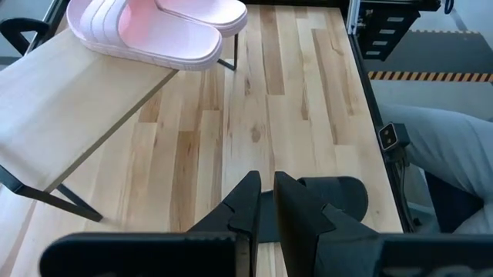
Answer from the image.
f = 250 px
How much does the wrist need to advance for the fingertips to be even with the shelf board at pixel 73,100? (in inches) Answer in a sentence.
The along-axis distance from the fingertips to the shelf board at pixel 73,100 works out to 9.5 in.
